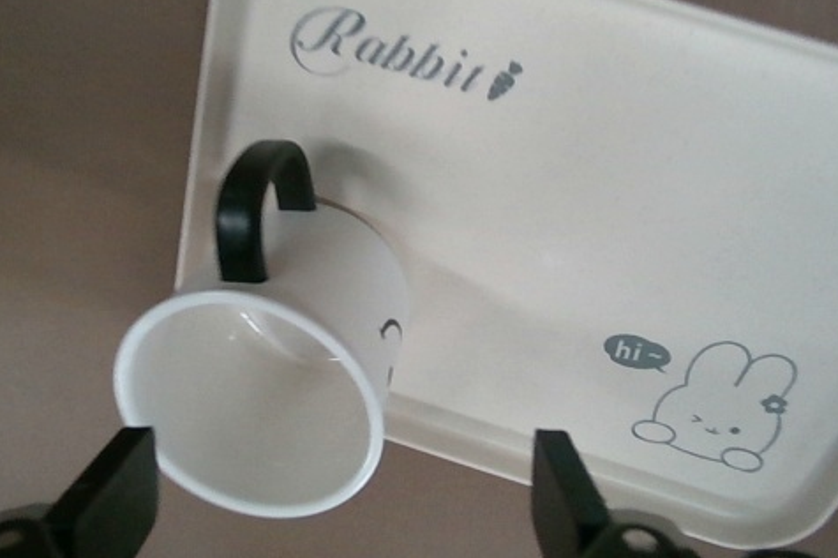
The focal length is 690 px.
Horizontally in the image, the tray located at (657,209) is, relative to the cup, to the right.
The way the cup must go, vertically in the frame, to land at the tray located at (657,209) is up.
